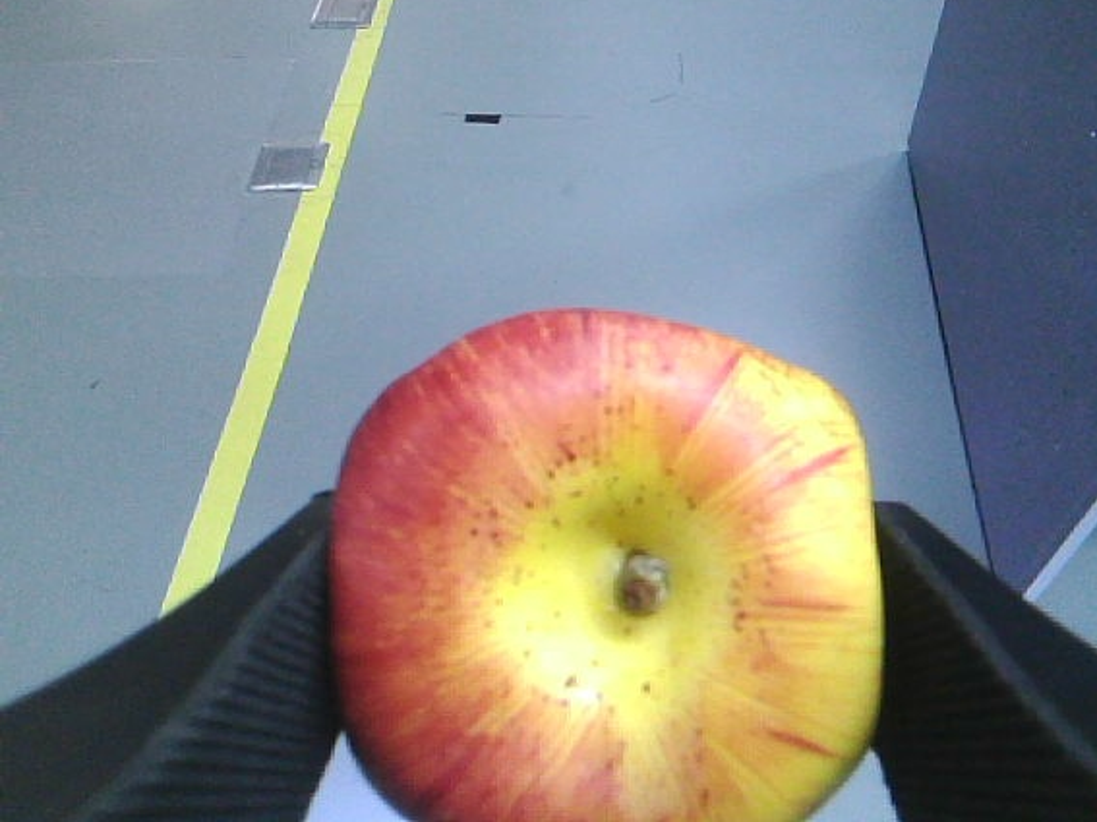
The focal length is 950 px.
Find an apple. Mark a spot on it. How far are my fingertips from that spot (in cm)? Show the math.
Where the fingertips would meet: at (617, 566), depth ~ 12.0 cm
Apple: at (552, 469), depth ~ 12.1 cm
Ahead = object depth - fingertip depth = 12.1 - 12.0 = 0.1 cm
Right of the fingertips ~ -0.8 cm
Down from the fingertips ~ -1.2 cm
Distance = sqrt(ahead**2 + right**2 + down**2) = sqrt(0.1**2 + (-0.8)**2 + (-1.2)**2) = 1.4 cm
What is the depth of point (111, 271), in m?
1.504
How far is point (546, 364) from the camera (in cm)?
11.7
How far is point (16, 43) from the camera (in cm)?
188.1
